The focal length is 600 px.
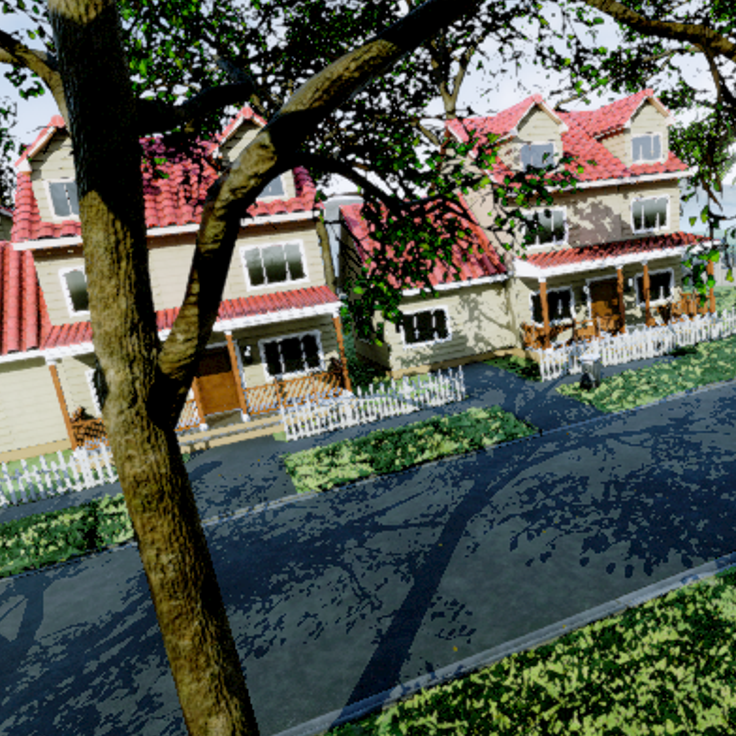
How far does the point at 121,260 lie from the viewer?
378 centimetres

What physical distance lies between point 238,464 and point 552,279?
44.8 ft

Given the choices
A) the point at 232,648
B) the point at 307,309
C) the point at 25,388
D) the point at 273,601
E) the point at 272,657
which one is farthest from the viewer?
the point at 25,388

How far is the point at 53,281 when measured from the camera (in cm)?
1872

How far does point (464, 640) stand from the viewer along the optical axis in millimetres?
7725

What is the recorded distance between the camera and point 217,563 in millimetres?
11231

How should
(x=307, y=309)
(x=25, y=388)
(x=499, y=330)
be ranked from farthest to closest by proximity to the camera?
(x=499, y=330) → (x=25, y=388) → (x=307, y=309)

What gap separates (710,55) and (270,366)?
18329 millimetres

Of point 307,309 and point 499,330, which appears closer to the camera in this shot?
point 307,309

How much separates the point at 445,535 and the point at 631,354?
13.2 metres

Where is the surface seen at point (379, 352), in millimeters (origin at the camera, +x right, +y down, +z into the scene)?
(566, -581, 24027)

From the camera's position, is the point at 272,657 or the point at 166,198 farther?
the point at 166,198

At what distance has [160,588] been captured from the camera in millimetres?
4237

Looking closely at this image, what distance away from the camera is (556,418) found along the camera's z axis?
1570 cm

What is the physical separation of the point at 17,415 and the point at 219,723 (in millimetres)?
18025

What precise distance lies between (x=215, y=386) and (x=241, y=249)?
4481 mm

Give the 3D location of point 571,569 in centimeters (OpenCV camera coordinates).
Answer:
(310, 306, 876)

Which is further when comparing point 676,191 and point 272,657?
point 676,191

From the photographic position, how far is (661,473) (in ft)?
37.1

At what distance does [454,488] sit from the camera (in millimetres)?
12513

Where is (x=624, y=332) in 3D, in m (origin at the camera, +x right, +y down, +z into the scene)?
(9.73, -1.35, 21.72)

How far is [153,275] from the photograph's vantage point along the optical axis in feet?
63.4

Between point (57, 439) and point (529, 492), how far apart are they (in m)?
15.4
